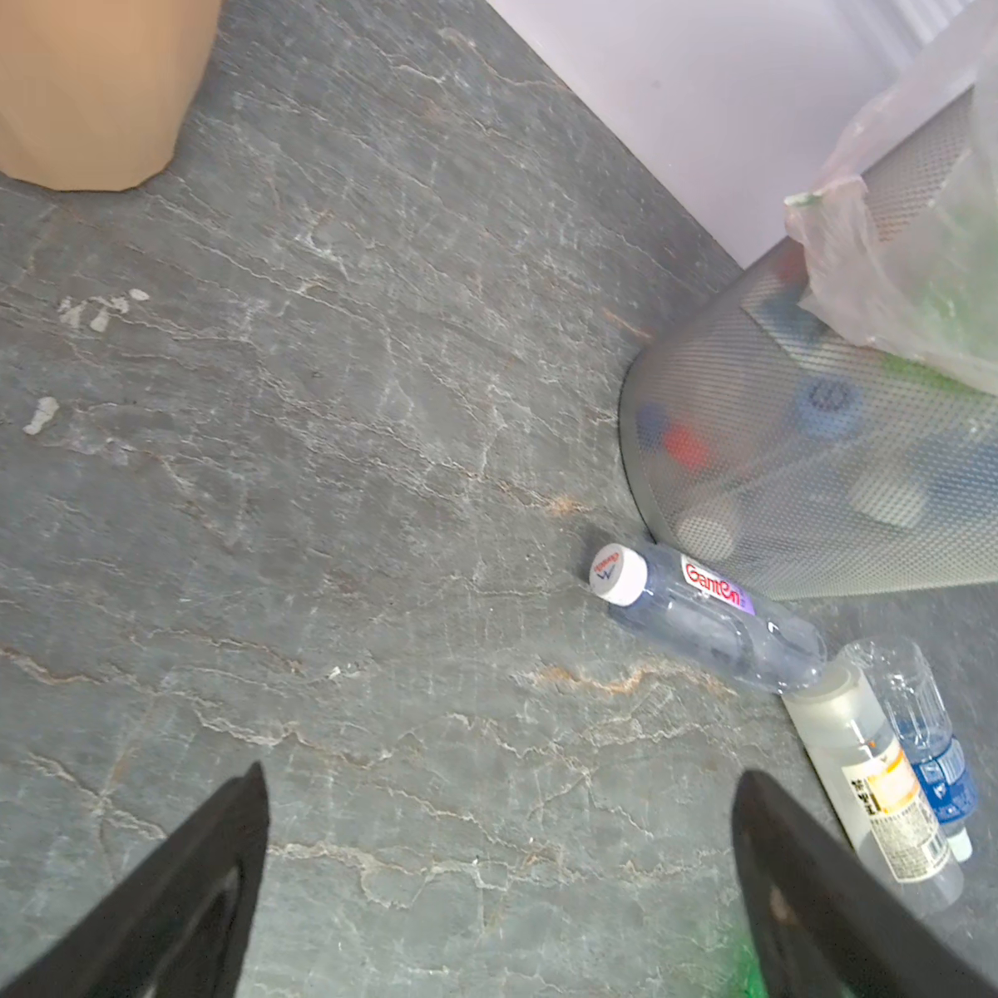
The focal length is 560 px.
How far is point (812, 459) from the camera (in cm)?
30.1
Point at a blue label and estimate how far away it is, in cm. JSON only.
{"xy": [944, 774], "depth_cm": 41.9}
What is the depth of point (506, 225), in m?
0.416
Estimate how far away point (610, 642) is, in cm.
35.9
